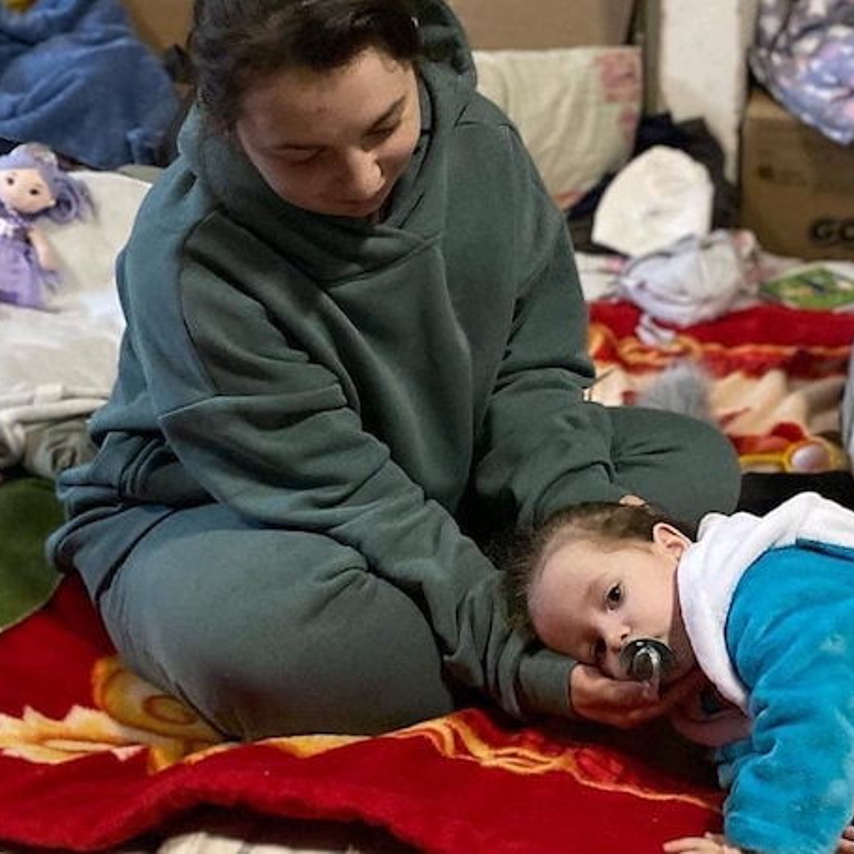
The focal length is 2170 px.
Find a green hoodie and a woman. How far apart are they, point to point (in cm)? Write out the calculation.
Green hoodie: at (363, 366), depth ≈ 196.2 cm
Woman: at (351, 376), depth ≈ 197.2 cm
Difference across the image ≈ 1.4 cm
Depth difference = 197.2 − 196.2 = 1.0 cm
Distance = √(difference across the image² + depth difference²) = √(1.4² + 1.0²) = 1.7 cm
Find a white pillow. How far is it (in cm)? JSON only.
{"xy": [569, 109], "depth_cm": 320.2}
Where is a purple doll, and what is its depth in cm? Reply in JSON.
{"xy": [4, 241], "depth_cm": 261.7}
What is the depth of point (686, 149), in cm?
319.6
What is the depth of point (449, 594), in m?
1.908
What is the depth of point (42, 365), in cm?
243.1
